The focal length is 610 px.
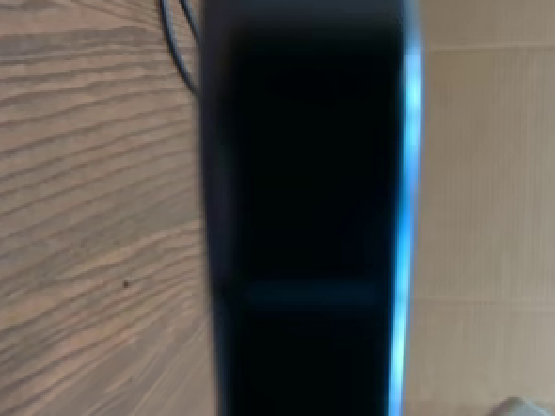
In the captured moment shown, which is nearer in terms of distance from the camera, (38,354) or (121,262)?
(38,354)

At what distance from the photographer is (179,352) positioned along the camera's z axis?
409mm

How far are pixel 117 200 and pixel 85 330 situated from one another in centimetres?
7.1

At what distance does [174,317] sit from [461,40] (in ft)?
2.22

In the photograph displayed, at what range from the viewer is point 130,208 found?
345 millimetres

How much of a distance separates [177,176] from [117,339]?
0.408ft

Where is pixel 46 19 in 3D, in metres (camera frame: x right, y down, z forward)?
(-0.099, -0.081, 0.269)

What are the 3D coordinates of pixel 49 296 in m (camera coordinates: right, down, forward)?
(-0.098, 0.038, 0.269)

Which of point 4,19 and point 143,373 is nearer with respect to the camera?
point 4,19

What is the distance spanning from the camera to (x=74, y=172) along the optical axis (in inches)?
11.43

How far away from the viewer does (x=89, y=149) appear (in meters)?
0.30

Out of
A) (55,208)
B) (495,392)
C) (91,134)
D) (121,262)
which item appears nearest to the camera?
(55,208)

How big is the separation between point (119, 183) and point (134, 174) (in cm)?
1.9

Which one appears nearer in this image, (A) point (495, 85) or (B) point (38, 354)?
(B) point (38, 354)

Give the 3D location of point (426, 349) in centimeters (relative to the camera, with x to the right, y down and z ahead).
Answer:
(24.1, 22.8, 97.5)

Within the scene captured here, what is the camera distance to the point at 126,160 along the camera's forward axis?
0.34 metres

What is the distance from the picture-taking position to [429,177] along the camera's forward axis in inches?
36.69

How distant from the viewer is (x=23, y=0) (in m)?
0.26

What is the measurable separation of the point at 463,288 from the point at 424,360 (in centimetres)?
13.6

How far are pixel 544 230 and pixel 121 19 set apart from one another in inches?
30.22

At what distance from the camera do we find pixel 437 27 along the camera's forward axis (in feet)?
2.94

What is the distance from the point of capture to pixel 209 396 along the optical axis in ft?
1.52

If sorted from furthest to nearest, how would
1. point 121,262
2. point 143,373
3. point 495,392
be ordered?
point 495,392, point 143,373, point 121,262
